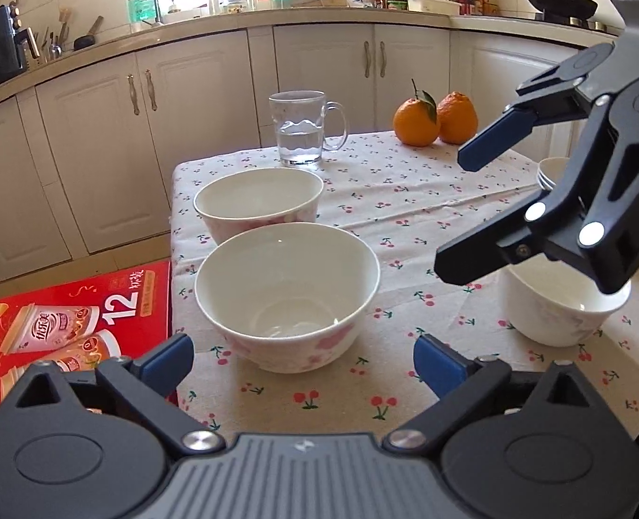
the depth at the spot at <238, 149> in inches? 46.5 in
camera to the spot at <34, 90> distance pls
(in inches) 30.0 in
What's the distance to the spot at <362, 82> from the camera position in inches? 47.4 in
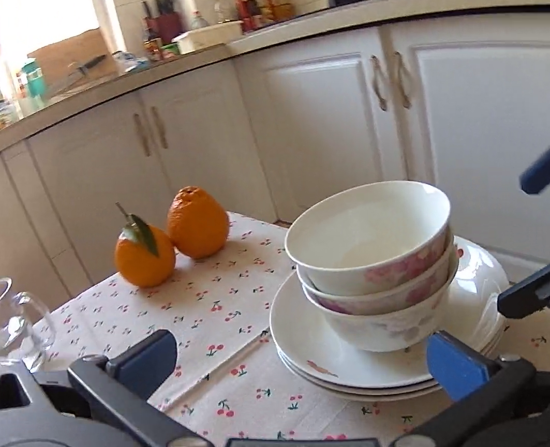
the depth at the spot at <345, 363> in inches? 10.3 in
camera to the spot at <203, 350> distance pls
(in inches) 13.5 in
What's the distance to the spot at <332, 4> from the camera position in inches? 42.1 in
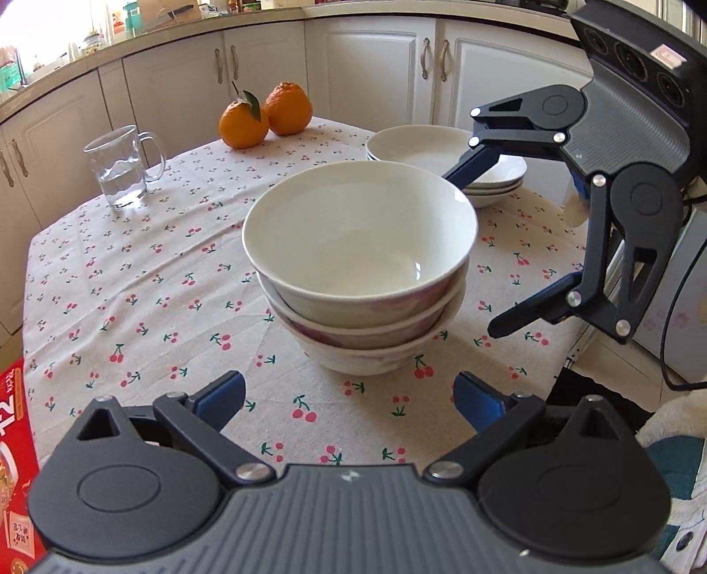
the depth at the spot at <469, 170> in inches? 7.8 in
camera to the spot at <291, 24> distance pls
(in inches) 38.7 in
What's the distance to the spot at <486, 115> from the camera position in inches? 7.3 in
